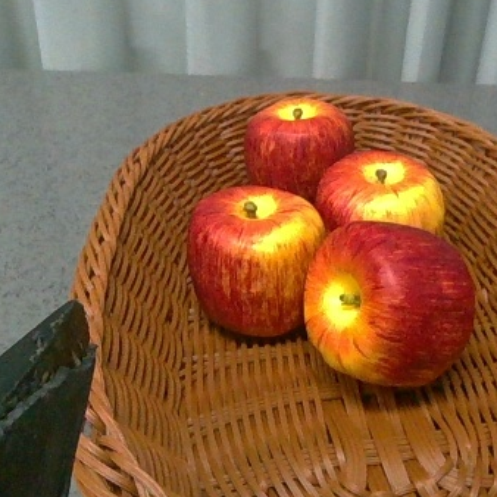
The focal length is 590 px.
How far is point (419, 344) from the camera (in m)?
0.22
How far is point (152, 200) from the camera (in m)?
0.33
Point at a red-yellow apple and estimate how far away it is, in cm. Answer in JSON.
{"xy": [390, 299], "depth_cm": 22.1}
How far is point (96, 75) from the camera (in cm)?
64.4
